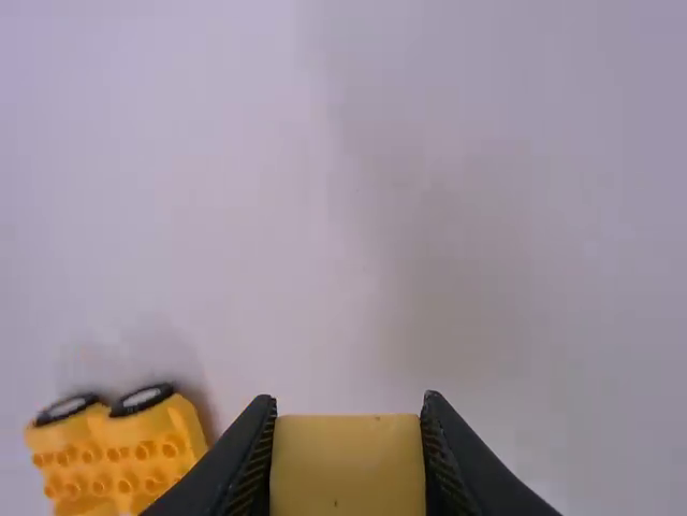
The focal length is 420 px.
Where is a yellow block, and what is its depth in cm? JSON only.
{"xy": [337, 464], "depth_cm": 8.2}
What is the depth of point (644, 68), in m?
0.13
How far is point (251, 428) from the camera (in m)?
0.07
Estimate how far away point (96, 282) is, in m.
0.20
